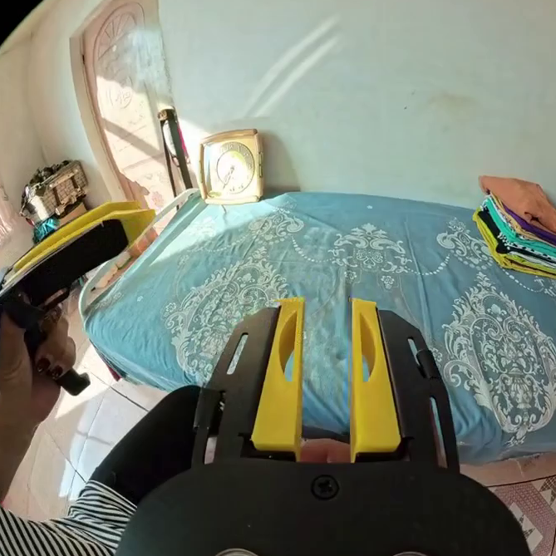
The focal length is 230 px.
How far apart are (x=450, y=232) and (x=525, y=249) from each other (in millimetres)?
390

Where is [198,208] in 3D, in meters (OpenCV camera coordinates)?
(-0.568, -0.489, 1.583)

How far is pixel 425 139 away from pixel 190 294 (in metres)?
1.40

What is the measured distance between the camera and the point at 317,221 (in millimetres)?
1172

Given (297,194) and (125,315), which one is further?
(297,194)

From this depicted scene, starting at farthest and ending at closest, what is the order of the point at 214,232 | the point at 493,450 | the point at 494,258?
the point at 214,232
the point at 494,258
the point at 493,450

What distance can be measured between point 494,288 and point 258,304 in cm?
92.1

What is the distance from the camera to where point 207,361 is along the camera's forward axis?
2.252ft

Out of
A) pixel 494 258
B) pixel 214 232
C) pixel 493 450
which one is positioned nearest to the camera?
pixel 493 450

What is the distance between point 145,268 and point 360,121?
139.6 cm

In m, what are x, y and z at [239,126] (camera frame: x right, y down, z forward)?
(-0.276, -0.944, 1.314)

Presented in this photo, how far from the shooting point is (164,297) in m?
0.97

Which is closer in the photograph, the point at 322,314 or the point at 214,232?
the point at 322,314

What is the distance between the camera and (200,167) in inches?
57.79

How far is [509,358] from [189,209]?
1896mm

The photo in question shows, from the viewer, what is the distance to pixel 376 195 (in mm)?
1290

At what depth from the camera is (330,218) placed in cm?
117.2

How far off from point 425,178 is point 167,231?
1.60 m

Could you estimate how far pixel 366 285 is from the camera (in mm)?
796

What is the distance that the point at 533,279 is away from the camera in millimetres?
614

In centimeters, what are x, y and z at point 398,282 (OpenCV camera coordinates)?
(44.0, 1.1, 77.6)

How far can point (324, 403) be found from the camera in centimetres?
52.4

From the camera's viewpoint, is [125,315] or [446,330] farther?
[125,315]
